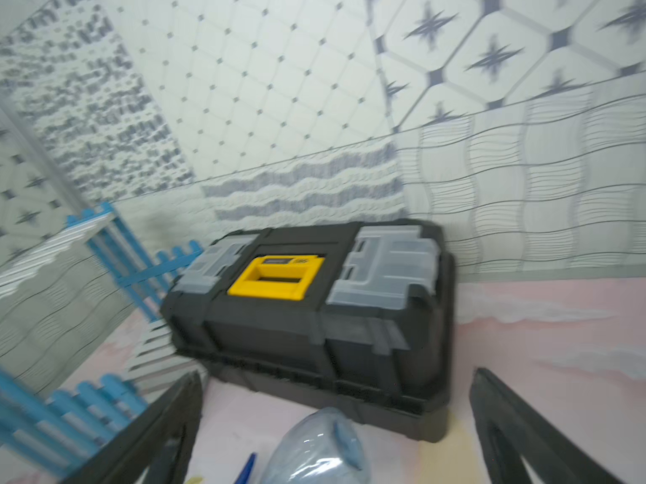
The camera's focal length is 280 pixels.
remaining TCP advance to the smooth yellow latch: 25.2cm
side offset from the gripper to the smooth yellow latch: 8.0cm to the left
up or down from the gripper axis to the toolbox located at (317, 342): down
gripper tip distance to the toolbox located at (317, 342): 18.3cm
